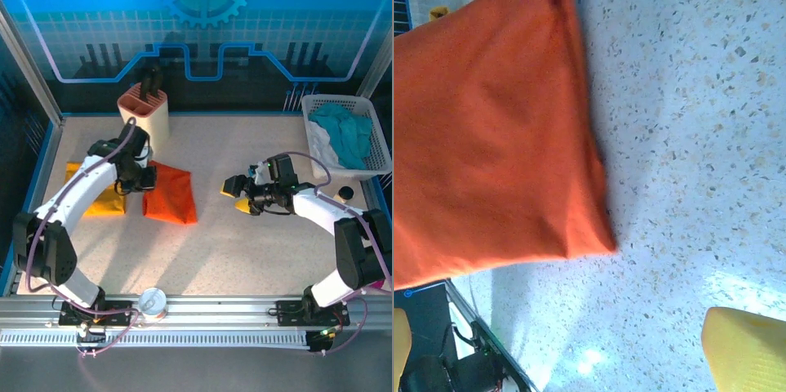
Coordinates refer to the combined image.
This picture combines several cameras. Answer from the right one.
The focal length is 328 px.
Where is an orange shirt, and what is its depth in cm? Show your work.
Location: (457, 142)
Edges: (426, 23), (468, 272)
Span in pixels = √((468 − 426)² + (272 − 23)²) = 253 px
Physical span ≈ 18.4 cm
Distance = focal length × physical span / span in pixels = 328 × 18.4 / 253 = 23.9 cm
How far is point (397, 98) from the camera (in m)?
0.23
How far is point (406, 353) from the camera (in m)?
0.09
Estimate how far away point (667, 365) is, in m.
0.21
